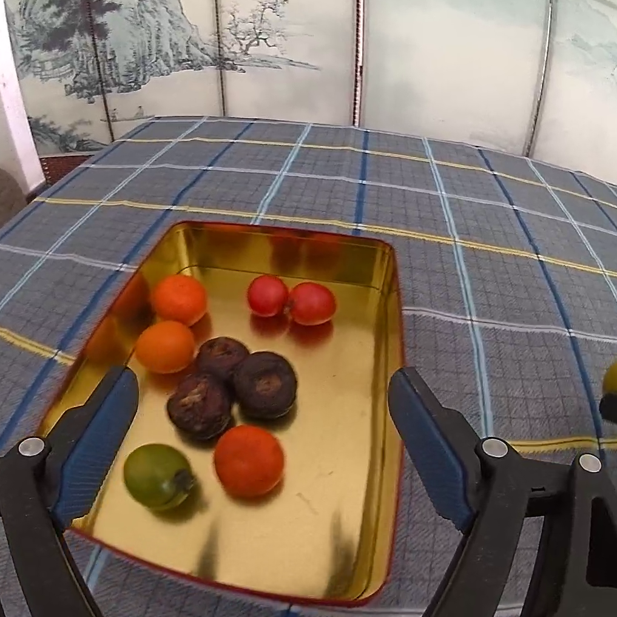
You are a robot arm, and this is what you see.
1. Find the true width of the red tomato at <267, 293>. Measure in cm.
Approximately 2.9 centimeters.
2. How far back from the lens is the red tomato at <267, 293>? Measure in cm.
Approximately 26.4 centimeters.
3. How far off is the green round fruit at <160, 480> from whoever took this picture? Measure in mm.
Approximately 155 millimeters.
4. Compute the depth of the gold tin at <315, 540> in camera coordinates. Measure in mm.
Approximately 154 millimeters.
